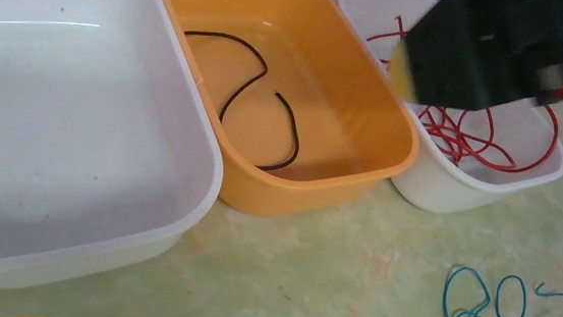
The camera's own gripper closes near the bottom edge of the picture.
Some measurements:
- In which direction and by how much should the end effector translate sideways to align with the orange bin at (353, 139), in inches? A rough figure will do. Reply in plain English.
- The lateral offset of the orange bin at (353, 139) from the gripper fingertips is 4 inches to the right.
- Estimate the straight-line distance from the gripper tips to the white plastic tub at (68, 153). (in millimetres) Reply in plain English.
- The gap between the jaw tips and the white plastic tub at (68, 153) is about 225 millimetres.
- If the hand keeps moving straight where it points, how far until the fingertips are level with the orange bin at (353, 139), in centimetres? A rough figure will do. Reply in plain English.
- The fingertips would draw level with the orange bin at (353, 139) after a forward move of 27 centimetres.
